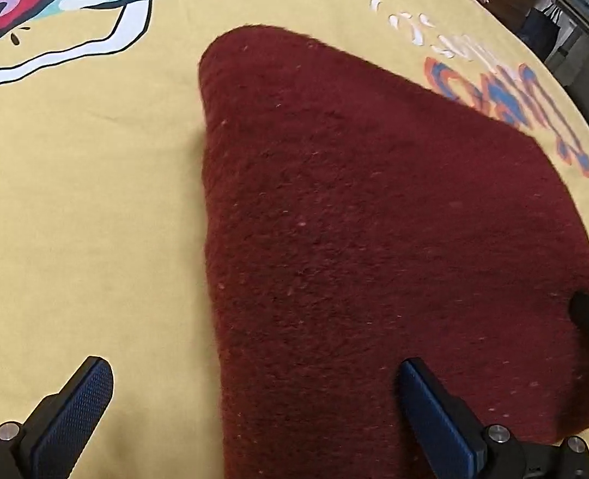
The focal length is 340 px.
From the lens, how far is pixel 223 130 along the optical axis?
12.7 centimetres

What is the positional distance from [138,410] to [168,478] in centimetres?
3.7

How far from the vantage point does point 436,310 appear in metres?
0.118

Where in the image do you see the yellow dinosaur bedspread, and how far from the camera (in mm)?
(20, 233), 149 mm

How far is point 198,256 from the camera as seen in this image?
0.557 ft

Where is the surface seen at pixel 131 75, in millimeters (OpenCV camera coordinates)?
(-120, -130, 216)

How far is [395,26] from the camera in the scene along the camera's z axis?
0.344m

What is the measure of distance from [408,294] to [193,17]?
0.309 meters

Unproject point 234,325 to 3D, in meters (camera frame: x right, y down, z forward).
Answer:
(-0.020, 0.029, 0.110)

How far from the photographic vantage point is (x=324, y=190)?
0.388ft

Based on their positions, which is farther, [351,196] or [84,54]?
[84,54]

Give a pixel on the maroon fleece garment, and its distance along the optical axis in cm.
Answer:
(363, 244), 11.7 cm

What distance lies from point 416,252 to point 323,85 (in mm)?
78

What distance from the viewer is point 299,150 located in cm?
12.1

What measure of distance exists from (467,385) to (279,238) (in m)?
0.093

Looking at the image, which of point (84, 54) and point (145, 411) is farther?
point (84, 54)

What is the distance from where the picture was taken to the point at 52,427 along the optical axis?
0.188ft

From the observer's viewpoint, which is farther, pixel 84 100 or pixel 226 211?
pixel 84 100

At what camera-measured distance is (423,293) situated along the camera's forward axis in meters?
0.118
